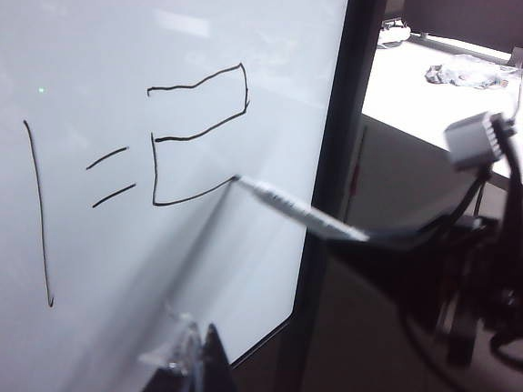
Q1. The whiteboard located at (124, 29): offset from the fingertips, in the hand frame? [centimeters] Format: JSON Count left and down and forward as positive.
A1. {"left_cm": 5.3, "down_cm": -4.0, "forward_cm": 16.3}

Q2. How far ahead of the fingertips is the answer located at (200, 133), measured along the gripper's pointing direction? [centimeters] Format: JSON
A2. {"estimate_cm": 20.3}

